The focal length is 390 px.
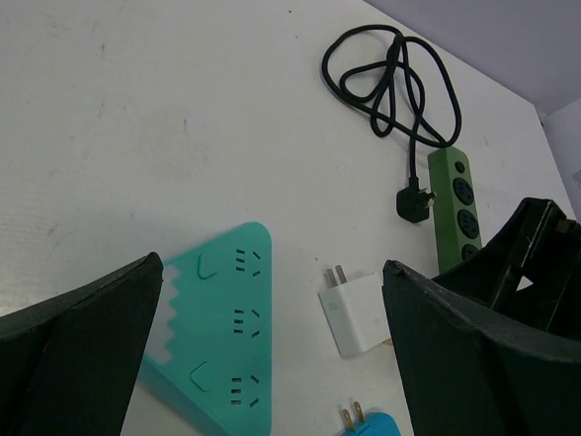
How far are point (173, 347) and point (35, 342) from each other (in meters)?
0.148

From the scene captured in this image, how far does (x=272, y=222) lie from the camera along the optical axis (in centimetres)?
33.6

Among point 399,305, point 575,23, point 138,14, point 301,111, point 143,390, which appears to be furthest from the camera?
point 575,23

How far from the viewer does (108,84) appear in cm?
29.9

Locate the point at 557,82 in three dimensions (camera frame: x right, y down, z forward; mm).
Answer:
(526, -267, 761)

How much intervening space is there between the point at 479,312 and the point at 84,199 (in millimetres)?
251

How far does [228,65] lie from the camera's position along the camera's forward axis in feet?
1.232

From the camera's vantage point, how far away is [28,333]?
7.5 cm

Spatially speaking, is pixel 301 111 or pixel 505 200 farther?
pixel 505 200

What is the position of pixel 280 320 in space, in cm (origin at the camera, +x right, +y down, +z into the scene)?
(-0.8, 8.1, 30.6)

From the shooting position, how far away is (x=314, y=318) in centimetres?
32.4

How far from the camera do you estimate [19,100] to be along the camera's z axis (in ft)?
0.849

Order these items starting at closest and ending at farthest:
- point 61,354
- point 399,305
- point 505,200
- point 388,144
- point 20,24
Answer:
point 61,354 < point 399,305 < point 20,24 < point 388,144 < point 505,200

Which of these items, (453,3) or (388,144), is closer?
(388,144)

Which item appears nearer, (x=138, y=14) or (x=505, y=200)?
(x=138, y=14)

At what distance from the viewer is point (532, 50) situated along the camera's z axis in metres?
0.682

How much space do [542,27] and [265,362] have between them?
708 mm

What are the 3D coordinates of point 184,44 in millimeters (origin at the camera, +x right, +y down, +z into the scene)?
(-98, -160, 355)

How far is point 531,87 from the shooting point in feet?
2.538

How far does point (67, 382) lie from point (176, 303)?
13.9 cm

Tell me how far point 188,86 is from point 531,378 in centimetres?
33.9

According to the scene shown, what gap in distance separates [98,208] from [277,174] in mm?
158

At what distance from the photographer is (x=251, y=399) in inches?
9.37
